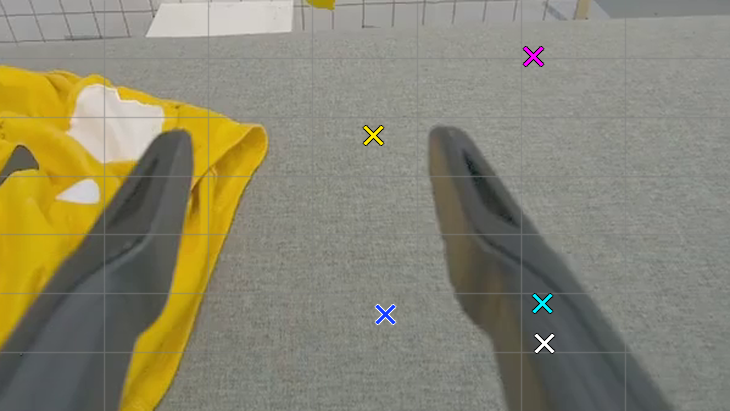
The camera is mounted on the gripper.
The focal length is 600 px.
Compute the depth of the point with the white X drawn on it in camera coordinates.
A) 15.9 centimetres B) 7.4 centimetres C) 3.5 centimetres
B
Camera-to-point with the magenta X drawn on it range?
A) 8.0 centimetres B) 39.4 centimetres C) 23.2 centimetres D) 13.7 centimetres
B
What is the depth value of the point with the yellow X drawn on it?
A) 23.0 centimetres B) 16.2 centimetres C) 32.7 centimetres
C
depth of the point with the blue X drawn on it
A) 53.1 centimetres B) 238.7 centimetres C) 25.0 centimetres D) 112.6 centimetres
C
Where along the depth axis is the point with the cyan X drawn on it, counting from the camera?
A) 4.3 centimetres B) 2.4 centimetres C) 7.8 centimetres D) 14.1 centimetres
C
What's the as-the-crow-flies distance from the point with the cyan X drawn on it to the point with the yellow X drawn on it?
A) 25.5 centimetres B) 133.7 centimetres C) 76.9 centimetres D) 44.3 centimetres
A
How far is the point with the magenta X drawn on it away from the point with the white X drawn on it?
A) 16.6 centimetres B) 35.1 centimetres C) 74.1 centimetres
B
